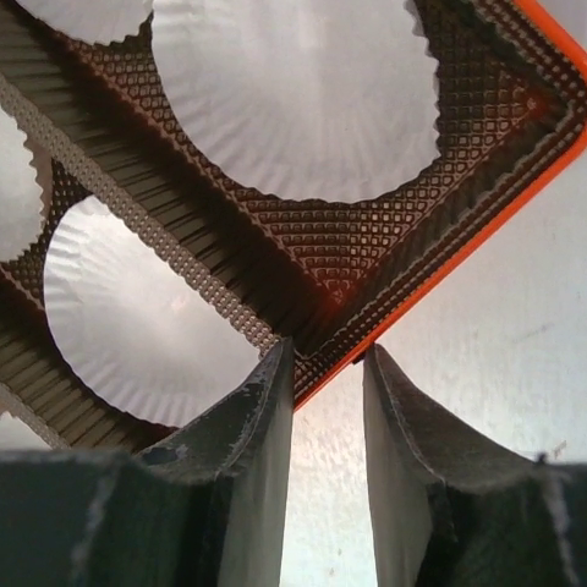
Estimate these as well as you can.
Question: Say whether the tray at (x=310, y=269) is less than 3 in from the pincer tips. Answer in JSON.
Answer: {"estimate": true}

